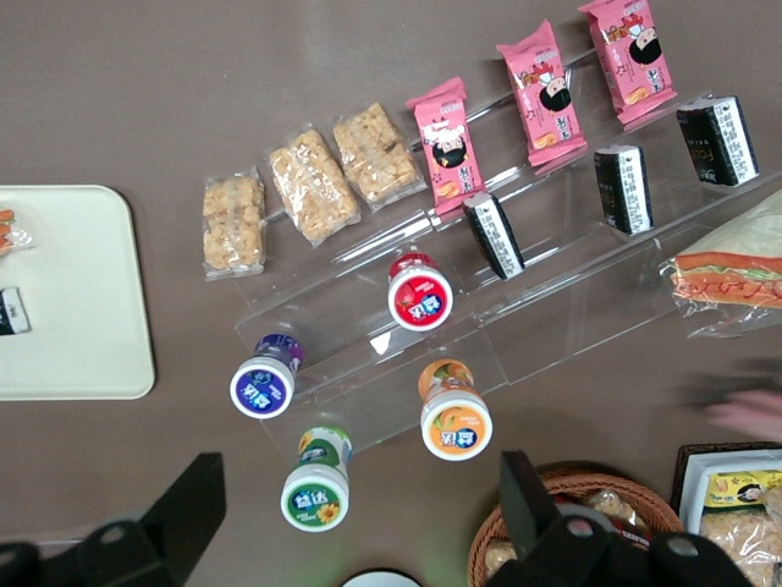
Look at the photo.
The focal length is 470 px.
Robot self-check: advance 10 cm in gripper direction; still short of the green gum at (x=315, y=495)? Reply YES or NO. YES.
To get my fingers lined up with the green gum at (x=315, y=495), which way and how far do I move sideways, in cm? Left: 5.6 cm.
